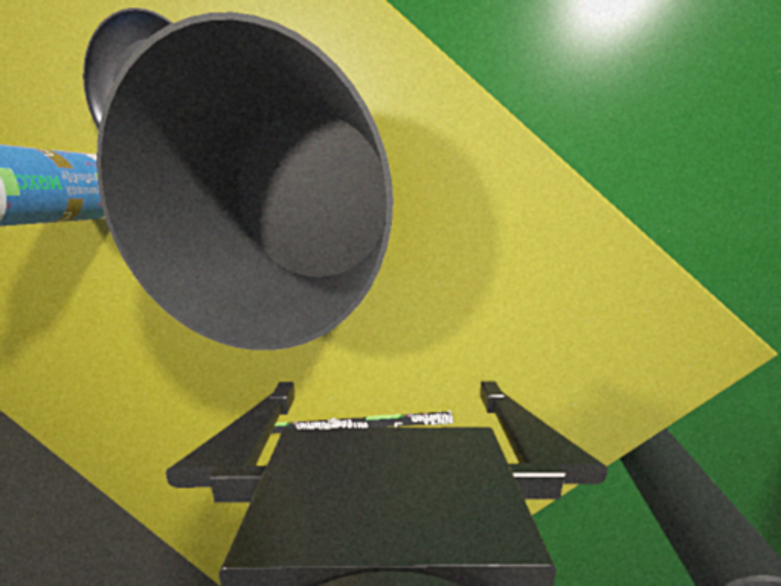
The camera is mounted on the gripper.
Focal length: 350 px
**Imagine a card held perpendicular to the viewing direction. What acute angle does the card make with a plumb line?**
approximately 71°

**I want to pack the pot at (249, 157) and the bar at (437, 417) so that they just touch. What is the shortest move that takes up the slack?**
approximately 16.2 cm

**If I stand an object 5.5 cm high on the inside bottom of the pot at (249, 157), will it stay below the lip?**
yep

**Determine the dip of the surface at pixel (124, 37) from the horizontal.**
approximately 28°

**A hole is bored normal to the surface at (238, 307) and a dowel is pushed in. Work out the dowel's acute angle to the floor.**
approximately 11°

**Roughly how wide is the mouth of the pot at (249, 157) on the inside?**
approximately 20.1 cm

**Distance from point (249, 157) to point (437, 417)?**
approximately 32.9 cm

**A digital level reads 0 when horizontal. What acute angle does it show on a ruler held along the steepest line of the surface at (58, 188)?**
approximately 90°

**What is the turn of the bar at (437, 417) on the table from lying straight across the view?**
approximately 12°

